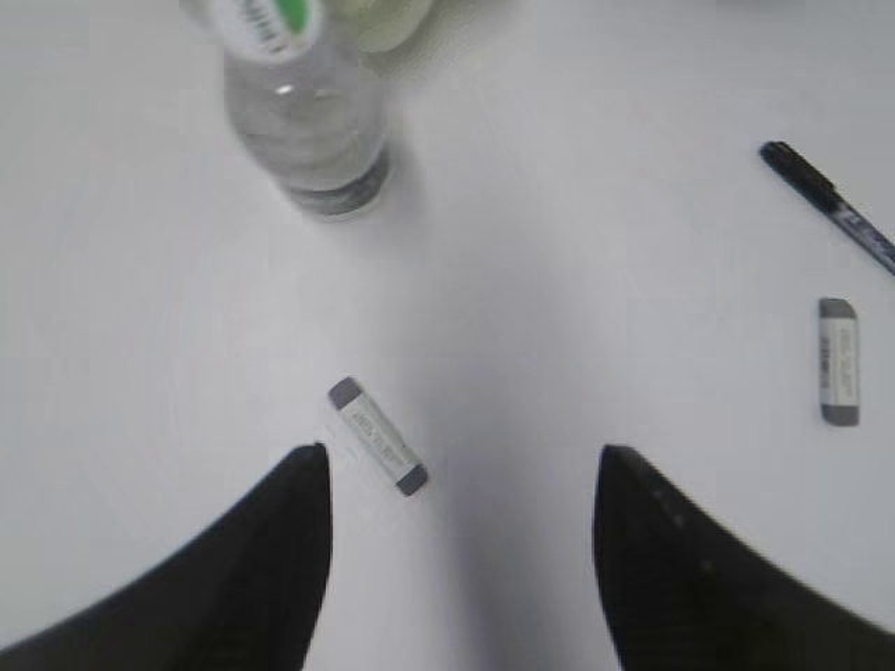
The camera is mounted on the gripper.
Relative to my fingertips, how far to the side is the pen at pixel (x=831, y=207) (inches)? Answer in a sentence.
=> In the left-right direction, the pen at pixel (x=831, y=207) is displaced from the claw by 7.7 in to the right.
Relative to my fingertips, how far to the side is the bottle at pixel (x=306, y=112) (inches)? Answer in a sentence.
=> In the left-right direction, the bottle at pixel (x=306, y=112) is displaced from the claw by 1.9 in to the left.
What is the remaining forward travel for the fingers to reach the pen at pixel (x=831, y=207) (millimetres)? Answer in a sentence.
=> Projected onto the approach axis, the distance from the fingertips to the pen at pixel (x=831, y=207) comes to 258 mm.
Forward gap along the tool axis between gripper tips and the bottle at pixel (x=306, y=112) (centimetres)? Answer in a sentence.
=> The axial distance from the jaws to the bottle at pixel (x=306, y=112) is 13.3 cm.
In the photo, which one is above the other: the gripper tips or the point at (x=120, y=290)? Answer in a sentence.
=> The point at (x=120, y=290) appears above the gripper tips in the photo.
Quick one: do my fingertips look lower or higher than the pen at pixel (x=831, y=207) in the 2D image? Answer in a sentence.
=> The fingertips are lower in the 2D image.
